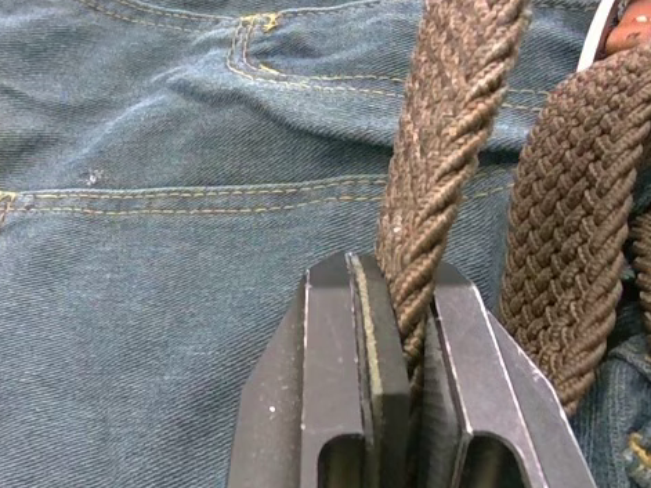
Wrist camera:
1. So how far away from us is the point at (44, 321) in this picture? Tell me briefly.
It's about 0.166 m away.
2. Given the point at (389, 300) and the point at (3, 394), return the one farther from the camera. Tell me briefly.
The point at (3, 394), it's more distant.
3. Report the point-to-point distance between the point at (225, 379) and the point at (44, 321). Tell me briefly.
Estimated: 0.066 m.
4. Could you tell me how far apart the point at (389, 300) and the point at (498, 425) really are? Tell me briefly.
0.023 m or so.
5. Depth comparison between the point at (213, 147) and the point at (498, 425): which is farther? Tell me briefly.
That would be the point at (213, 147).
